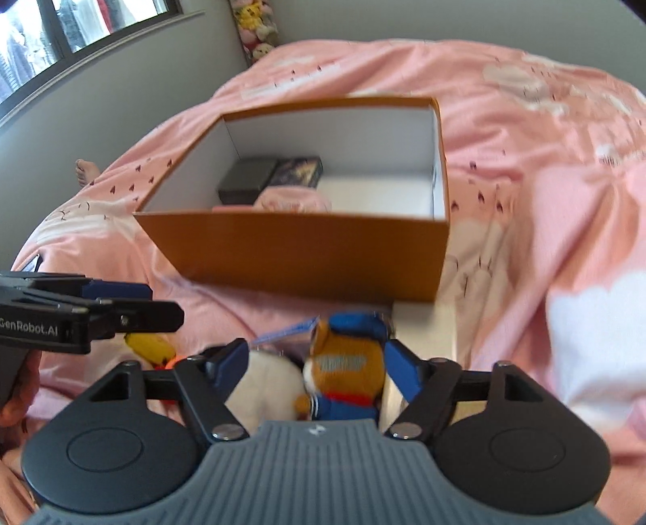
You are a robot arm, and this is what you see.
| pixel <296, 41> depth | 170.7 centimeters |
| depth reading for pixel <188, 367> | 8.5 centimeters |
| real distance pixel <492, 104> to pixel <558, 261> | 36.2 centimeters |
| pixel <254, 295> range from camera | 31.3 centimeters |
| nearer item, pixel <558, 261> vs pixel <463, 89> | pixel <558, 261> |
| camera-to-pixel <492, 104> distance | 38.5 centimeters |
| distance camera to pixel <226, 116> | 38.3 centimeters |
